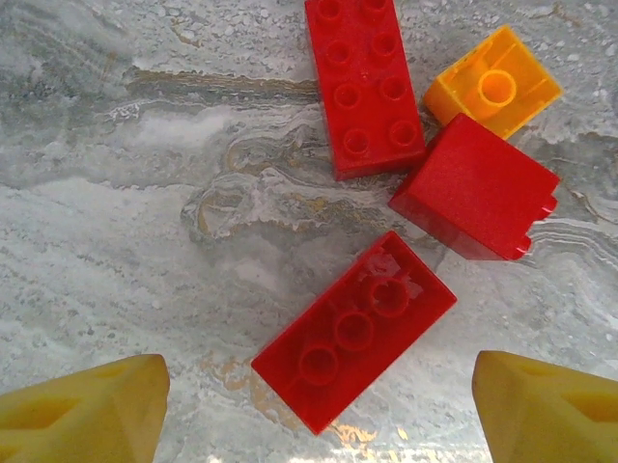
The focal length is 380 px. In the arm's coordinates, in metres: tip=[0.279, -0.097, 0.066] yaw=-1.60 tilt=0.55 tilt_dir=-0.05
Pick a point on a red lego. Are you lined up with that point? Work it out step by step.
Red lego: pixel (352, 333)
Where the gripper would land: (317, 349)
Gap right in the picture ~ 0.012 m
Gap up in the picture ~ 0.004 m
Picture right, in the arm's axes = (cos(yaw), sin(yaw)) = (cos(-1.60), sin(-1.60)) = (-0.029, -1.000)
Picture up, in the arm's axes = (-sin(yaw), cos(yaw)) = (1.000, -0.029)
Move = gap right * picture right + gap up * picture up = 0.012 * (-0.029, -1.000) + 0.004 * (1.000, -0.029) = (0.004, -0.012) m
Target = tip + move = (0.279, -0.097) + (0.004, -0.012) = (0.283, -0.109) m
Distance to move = sqrt(0.004**2 + (-0.012)**2) = 0.013 m
Lined up (within 0.02 m)? 0.013 < 0.02, so yes
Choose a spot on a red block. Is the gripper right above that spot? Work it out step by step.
Red block: pixel (475, 188)
Where the gripper would land: (317, 349)
Gap right in the picture ~ 0.050 m
Gap up in the picture ~ 0.050 m
Picture right, in the arm's axes = (cos(yaw), sin(yaw)) = (cos(-1.60), sin(-1.60)) = (-0.029, -1.000)
Picture up, in the arm's axes = (-sin(yaw), cos(yaw)) = (1.000, -0.029)
Move = gap right * picture right + gap up * picture up = 0.050 * (-0.029, -1.000) + 0.050 * (1.000, -0.029) = (0.049, -0.051) m
Target = tip + move = (0.279, -0.097) + (0.049, -0.051) = (0.328, -0.148) m
Distance to move = sqrt(0.049**2 + (-0.051)**2) = 0.071 m
Lined up (within 0.02 m)? 0.071 >= 0.02, so no
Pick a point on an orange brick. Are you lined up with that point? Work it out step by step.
Orange brick: pixel (492, 89)
Where the gripper would land: (317, 349)
Gap right in the picture ~ 0.062 m
Gap up in the picture ~ 0.089 m
Picture right, in the arm's axes = (cos(yaw), sin(yaw)) = (cos(-1.60), sin(-1.60)) = (-0.029, -1.000)
Picture up, in the arm's axes = (-sin(yaw), cos(yaw)) = (1.000, -0.029)
Move = gap right * picture right + gap up * picture up = 0.062 * (-0.029, -1.000) + 0.089 * (1.000, -0.029) = (0.087, -0.065) m
Target = tip + move = (0.279, -0.097) + (0.087, -0.065) = (0.366, -0.162) m
Distance to move = sqrt(0.087**2 + (-0.065)**2) = 0.109 m
Lined up (within 0.02 m)? 0.109 >= 0.02, so no
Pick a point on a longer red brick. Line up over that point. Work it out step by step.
Longer red brick: pixel (365, 87)
Where the gripper would land: (317, 349)
Gap right in the picture ~ 0.017 m
Gap up in the picture ~ 0.089 m
Picture right, in the arm's axes = (cos(yaw), sin(yaw)) = (cos(-1.60), sin(-1.60)) = (-0.029, -1.000)
Picture up, in the arm's axes = (-sin(yaw), cos(yaw)) = (1.000, -0.029)
Move = gap right * picture right + gap up * picture up = 0.017 * (-0.029, -1.000) + 0.089 * (1.000, -0.029) = (0.089, -0.020) m
Target = tip + move = (0.279, -0.097) + (0.089, -0.020) = (0.368, -0.117) m
Distance to move = sqrt(0.089**2 + (-0.020)**2) = 0.091 m
Already lined up (within 0.02 m)? 0.091 >= 0.02, so no
